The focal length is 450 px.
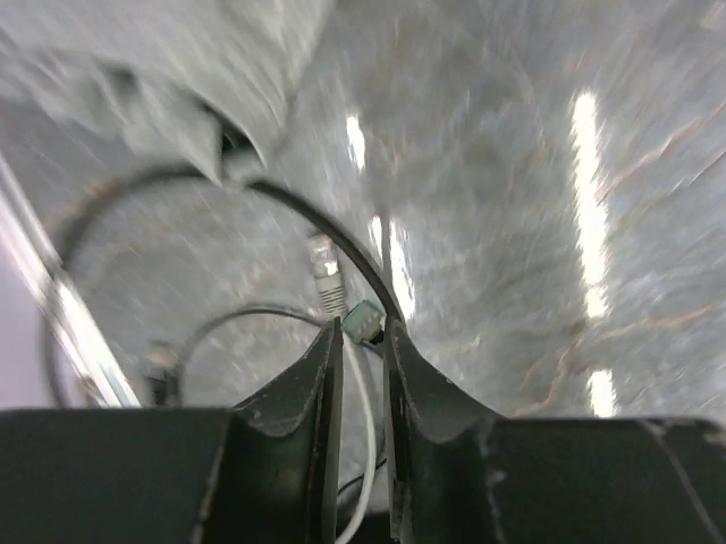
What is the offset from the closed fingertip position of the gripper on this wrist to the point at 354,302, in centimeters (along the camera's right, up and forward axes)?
(-0.7, 0.2, 10.8)

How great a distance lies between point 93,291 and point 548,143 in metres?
0.27

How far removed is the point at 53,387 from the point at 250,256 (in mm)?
180

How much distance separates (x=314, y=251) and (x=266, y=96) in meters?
0.08

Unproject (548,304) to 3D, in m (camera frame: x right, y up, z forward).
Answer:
(0.100, -0.017, 0.249)

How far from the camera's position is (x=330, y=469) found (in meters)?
0.08

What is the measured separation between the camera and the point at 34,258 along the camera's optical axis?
262 mm

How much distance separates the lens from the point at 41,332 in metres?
0.28

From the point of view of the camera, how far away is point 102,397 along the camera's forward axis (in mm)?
301

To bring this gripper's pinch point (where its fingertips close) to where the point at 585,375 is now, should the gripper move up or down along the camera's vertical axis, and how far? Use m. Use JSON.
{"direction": "down", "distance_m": 0.043}

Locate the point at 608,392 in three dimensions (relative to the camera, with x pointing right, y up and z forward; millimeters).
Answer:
(146, -73, 269)

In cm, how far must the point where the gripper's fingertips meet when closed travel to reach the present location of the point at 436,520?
9.7

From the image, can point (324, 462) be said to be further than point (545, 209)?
No

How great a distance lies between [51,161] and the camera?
0.24m

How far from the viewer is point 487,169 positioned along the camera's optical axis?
22.2 cm

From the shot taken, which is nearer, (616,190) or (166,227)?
(616,190)

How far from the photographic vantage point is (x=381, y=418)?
0.29 meters

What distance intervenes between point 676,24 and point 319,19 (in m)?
0.16

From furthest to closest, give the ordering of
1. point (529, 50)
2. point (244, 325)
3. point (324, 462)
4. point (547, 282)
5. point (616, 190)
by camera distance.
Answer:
point (244, 325) → point (547, 282) → point (616, 190) → point (529, 50) → point (324, 462)

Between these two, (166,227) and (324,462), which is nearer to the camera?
(324,462)

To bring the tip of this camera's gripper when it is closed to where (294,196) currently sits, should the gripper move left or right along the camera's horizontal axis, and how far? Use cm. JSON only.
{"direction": "left", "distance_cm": 3.8}

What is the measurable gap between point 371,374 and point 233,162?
0.15m

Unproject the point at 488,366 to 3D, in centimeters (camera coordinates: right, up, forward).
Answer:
(7.2, -5.6, 26.8)

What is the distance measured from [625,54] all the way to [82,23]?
0.772 ft

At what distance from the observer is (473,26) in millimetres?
197

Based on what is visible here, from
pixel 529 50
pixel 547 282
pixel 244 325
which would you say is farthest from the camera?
pixel 244 325

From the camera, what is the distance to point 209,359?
282mm
